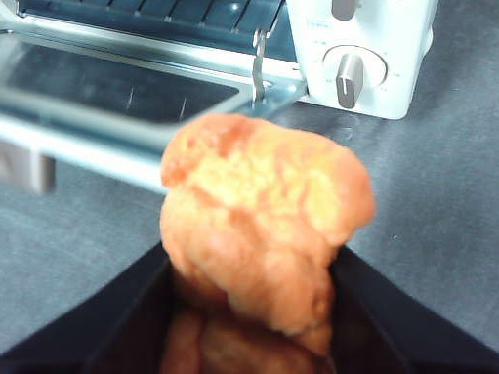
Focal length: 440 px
(1) Estimate the bread's real width, not how big it looks in the image. Measure in inches. Just the number.
Solution: 1.5
(2) How far does the camera sit from the bread in inches? Just the number.
Solution: 3.4
